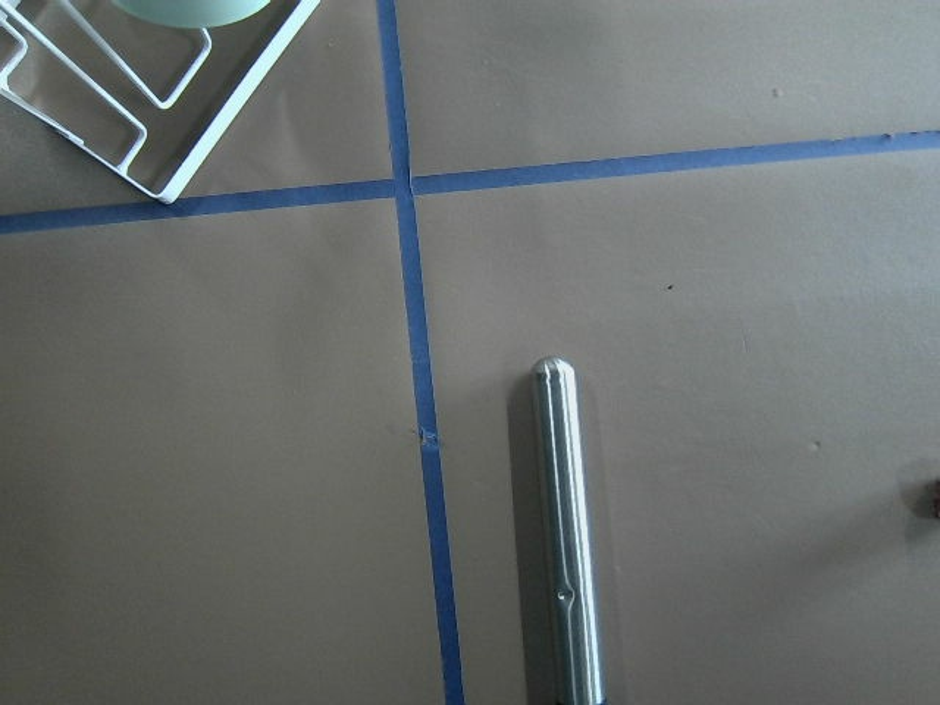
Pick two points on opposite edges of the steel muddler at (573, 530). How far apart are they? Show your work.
Physical size ≈ 2.1 cm
Edges: (547, 534), (589, 529)
Size in the image = √((589 - 547)² + (534 - 529)²) = 42 px
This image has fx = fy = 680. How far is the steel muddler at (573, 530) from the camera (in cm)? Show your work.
Depth = focal length · physical size / size in the image = 680 · 2.1 / 42 = 34.0 cm
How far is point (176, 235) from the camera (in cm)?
35.5
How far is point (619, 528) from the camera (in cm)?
36.1
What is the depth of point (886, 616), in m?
0.36
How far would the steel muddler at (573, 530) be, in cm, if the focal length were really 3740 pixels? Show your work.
Depth = focal length · physical size / size in the image = 3740 · 2.1 / 42 = 187.0 cm
